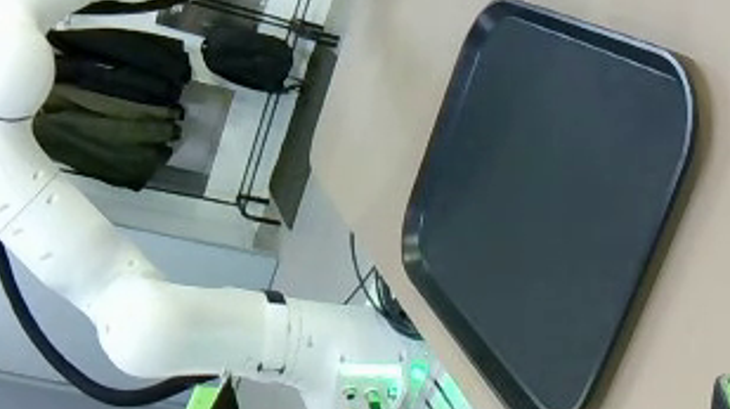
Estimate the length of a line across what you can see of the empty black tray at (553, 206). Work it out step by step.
Actual size ≈ 26.7 cm
Opposite edges: (482, 376), (605, 29)
Apparent size = √((605 − 482)² + (376 − 29)²) = 368 px
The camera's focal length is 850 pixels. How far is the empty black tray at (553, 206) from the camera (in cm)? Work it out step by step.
Depth = focal length × actual size ÷ apparent size = 850 × 26.7 ÷ 368 = 61.7 cm
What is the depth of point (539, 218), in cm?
61.8
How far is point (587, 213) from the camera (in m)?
0.568
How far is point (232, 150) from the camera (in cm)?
451.0
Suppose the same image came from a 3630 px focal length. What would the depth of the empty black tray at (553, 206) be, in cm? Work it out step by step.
Depth = focal length × actual size ÷ apparent size = 3630 × 26.7 ÷ 368 = 263.4 cm
